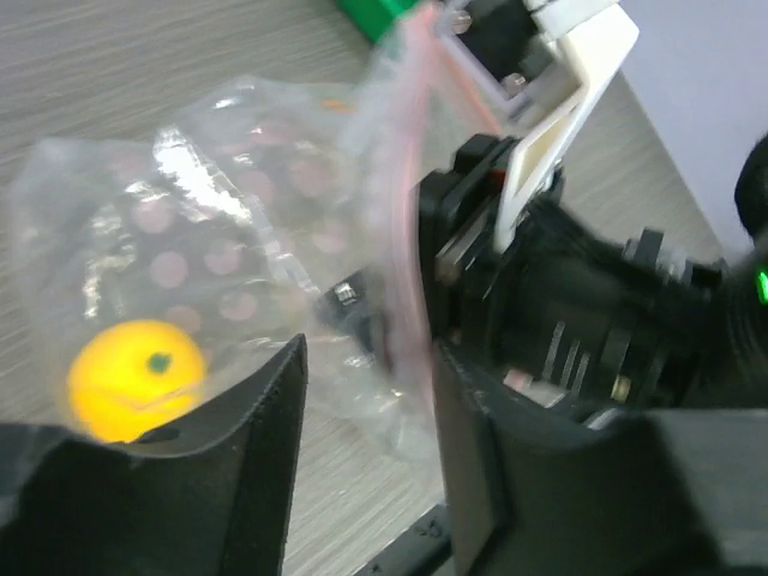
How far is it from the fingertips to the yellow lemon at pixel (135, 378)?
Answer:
Approx. 234 mm.
